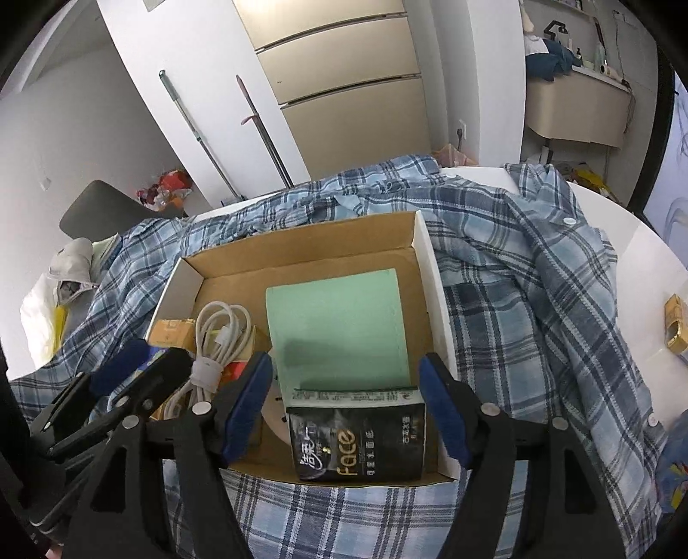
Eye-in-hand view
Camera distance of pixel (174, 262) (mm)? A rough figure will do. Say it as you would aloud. Three hundred seven millimetres
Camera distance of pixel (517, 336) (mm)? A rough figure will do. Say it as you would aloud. One hundred forty-nine millimetres
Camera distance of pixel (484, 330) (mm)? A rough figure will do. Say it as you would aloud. One hundred sixty-five millimetres
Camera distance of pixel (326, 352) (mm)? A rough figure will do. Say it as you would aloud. One hundred twenty-eight millimetres
